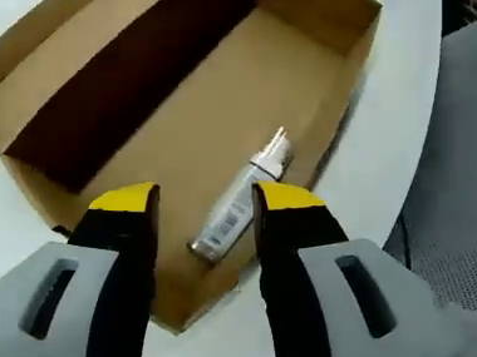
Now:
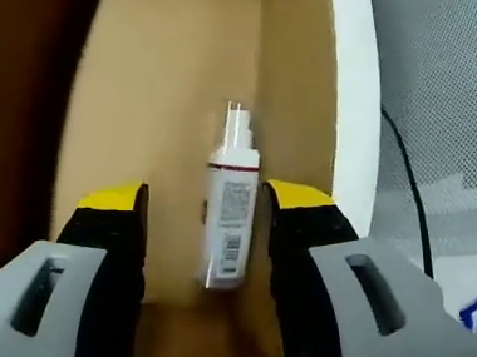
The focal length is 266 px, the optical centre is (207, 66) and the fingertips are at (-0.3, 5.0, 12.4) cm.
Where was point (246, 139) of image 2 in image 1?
[280, 155]
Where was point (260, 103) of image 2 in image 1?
[306, 138]
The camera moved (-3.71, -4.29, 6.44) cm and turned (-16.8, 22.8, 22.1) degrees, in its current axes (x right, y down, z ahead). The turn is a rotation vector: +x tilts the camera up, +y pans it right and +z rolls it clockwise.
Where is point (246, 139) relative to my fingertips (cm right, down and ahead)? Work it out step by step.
Match in image 1: (280, 155)
Lens distortion: small
Without the rotation = (280, 155) rotated by (16.8, -22.8, -22.1) degrees = (185, 62)
Shift in y = 62 - 139 = -77 px
Pixels from centre = 62 - 66 = -4 px
Depth = (focal length * move down - pixels from centre * move ahead) / shift = (266 * (-4.29) - (-4) * 6.44) / (-77) = (-1141.14 - (-25.76)) / (-77) = -1115.38 / (-77) = 14.5 cm
Right of the camera ~ 2.2 cm
Down from the camera ~ 4.1 cm
Offset = (right, down, depth) - fingertips = (2.2, 4.1, 14.5) - (-0.3, 5.0, 12.4) = (2.5, -0.9, 2.1) cm
Between the fingers? no
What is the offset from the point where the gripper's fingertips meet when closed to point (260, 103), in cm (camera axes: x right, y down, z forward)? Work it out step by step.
Match in image 1: (306, 138)
Lens distortion: too large to triangulate
Estimated depth ~ 17.7 cm
Right of the camera = (x - centre x) * depth / focal length = (260 - 207) * 17.7 / 266 = 3.5 cm
Down from the camera = (y - centre y) * depth / focal length = (103 - 66) * 17.7 / 266 = 2.5 cm
Offset = (right, down, depth) - fingertips = (3.5, 2.5, 17.7) - (-0.3, 5.0, 12.4) = (3.8, -2.5, 5.3) cm
Between the fingers? no
